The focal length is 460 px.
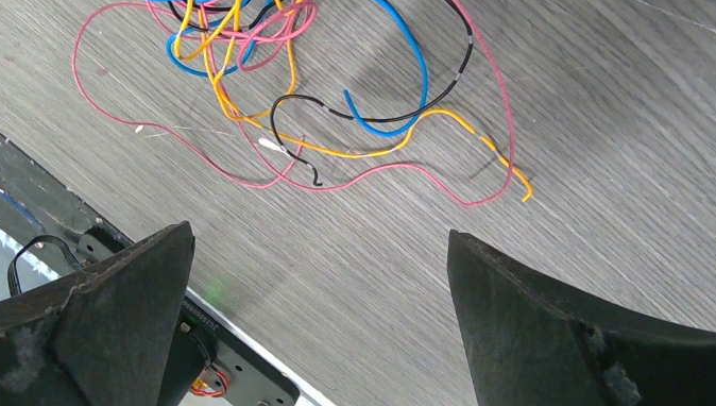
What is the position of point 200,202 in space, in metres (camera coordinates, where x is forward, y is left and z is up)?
(0.270, 0.095, 0.000)

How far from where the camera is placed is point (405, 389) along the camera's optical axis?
0.994 ft

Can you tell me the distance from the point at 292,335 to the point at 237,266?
6.3 centimetres

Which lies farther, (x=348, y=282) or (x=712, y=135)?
(x=348, y=282)

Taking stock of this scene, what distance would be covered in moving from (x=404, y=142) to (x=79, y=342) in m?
0.150

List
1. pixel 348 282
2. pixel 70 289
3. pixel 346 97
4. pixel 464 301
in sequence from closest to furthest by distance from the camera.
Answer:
pixel 70 289 < pixel 464 301 < pixel 346 97 < pixel 348 282

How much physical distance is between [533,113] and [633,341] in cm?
13.2

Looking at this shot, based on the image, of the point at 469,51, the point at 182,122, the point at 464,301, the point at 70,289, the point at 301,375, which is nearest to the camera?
the point at 70,289

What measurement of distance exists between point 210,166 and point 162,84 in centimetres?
5.0

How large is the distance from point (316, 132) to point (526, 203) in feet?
0.325

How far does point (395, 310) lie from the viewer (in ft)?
0.873

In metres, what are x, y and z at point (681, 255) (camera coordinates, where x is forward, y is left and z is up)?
(0.194, -0.130, -0.021)

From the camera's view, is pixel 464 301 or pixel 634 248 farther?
pixel 634 248

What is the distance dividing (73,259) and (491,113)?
1.041ft

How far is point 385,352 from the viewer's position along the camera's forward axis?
0.289 metres

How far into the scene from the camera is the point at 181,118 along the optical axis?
0.239 m

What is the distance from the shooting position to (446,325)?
0.850 feet

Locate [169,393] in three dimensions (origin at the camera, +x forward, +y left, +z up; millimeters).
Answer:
(302, 126, -127)

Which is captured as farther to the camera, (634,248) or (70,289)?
(634,248)

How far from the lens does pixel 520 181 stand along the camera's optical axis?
19.8 centimetres

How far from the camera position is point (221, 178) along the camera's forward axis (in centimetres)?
25.3

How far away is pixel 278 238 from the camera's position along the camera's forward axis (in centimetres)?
26.5

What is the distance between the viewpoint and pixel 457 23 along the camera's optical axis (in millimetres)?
170
